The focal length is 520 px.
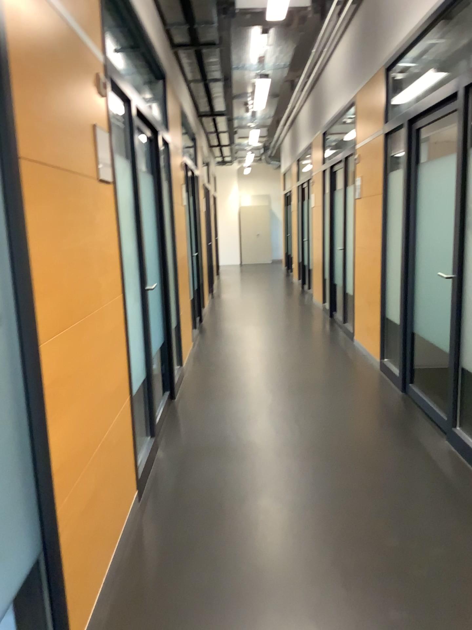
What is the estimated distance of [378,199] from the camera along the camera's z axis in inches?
180

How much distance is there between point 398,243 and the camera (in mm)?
4438

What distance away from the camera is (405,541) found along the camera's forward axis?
2248mm

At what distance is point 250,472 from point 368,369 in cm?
223

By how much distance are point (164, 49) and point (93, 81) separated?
8.49 ft

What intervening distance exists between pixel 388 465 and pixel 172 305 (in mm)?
2266

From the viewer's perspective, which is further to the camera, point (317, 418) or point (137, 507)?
point (317, 418)

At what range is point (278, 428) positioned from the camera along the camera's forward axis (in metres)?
3.53

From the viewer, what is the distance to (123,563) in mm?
2170

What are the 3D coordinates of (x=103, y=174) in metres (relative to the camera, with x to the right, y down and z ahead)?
(-0.56, -0.58, 2.19)

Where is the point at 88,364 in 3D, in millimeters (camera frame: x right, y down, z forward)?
(-540, 185, 1900)

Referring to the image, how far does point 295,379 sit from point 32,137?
349cm

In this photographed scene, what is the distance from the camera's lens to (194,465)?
304 cm

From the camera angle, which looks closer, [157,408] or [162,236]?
[157,408]

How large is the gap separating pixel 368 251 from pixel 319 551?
10.5 ft

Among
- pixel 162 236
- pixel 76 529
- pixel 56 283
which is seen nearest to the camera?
pixel 56 283

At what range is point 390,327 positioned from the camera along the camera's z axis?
4.63 metres

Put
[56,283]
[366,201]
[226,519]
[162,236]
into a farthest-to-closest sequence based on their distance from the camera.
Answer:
[366,201], [162,236], [226,519], [56,283]

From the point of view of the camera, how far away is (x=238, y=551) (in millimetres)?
2232

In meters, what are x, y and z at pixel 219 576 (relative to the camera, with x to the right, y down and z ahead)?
(-0.07, 1.04, 2.08)

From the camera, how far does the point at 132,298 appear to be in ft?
9.73

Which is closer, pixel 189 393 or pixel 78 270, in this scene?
pixel 78 270

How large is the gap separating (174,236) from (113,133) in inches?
80.5
